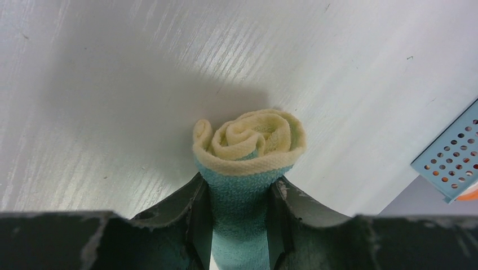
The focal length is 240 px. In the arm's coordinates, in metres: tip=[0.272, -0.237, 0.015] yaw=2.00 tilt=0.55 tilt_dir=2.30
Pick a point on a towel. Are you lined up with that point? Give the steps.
Towel: at (246, 154)
Going straight down, the gripper lands at: (231, 156)
Gap right in the image ≈ -0.007 m, ignoring height (the point only appears right of the landing spot because of the viewpoint)
Gap up in the image ≈ 0.032 m
Image right, in the arm's axes = (cos(yaw), sin(yaw)) = (cos(2.00), sin(2.00)) = (-0.416, 0.909)
Image up, in the arm's axes = (-sin(yaw), cos(yaw)) = (-0.909, -0.416)
Move = gap right · image right + gap up · image up = -0.007 · (-0.416, 0.909) + 0.032 · (-0.909, -0.416) = (-0.026, -0.020) m
Target = tip + move = (0.272, -0.237) + (-0.026, -0.020) = (0.246, -0.257) m
Distance to move = √((-0.026)² + (-0.020)²) = 0.033 m
Lined up (within 0.02 m)? 0.033 ≥ 0.02, so no
